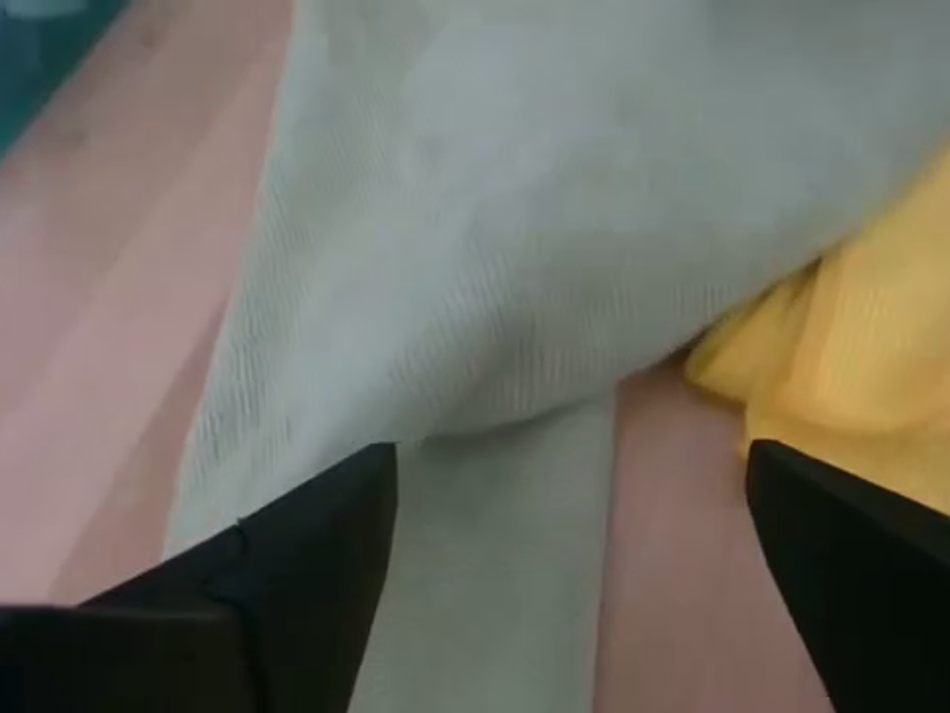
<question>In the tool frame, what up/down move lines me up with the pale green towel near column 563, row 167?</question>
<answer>up 47 millimetres</answer>
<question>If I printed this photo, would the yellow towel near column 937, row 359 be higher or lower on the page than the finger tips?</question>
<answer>higher</answer>
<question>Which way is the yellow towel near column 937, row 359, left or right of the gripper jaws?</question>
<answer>right</answer>
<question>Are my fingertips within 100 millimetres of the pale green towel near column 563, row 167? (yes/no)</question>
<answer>yes</answer>
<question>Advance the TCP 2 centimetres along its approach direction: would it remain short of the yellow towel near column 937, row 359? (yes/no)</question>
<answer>yes</answer>
